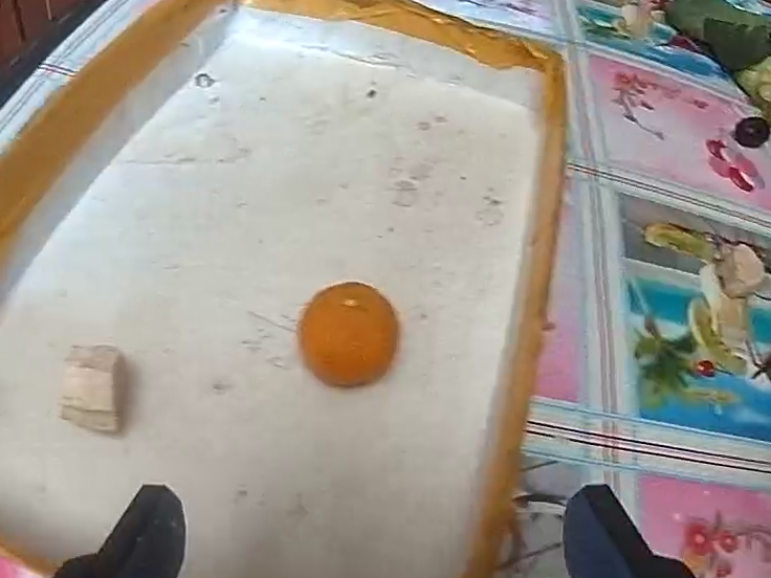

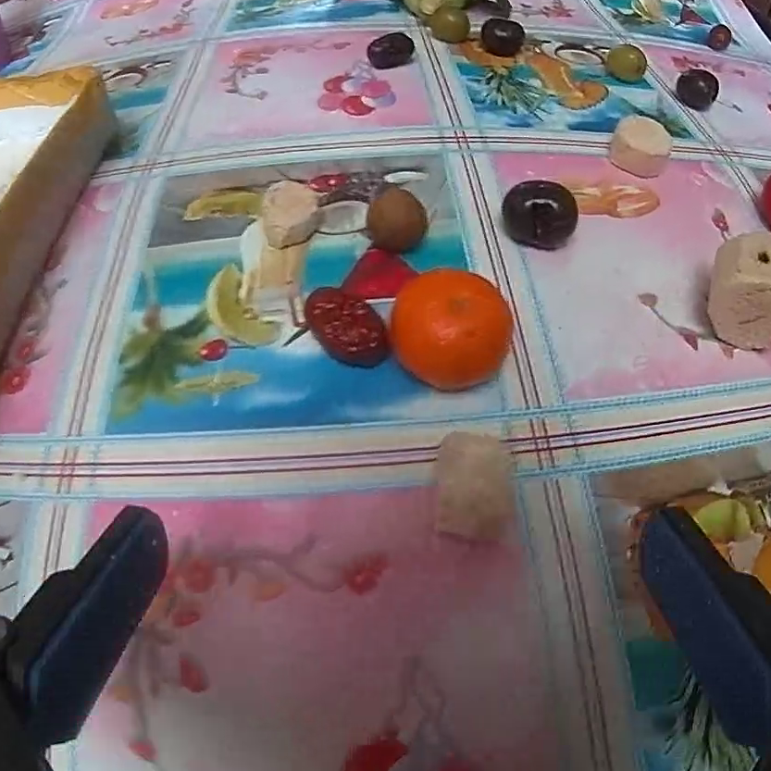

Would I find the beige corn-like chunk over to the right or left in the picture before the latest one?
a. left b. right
a

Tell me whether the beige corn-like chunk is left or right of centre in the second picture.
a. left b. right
b

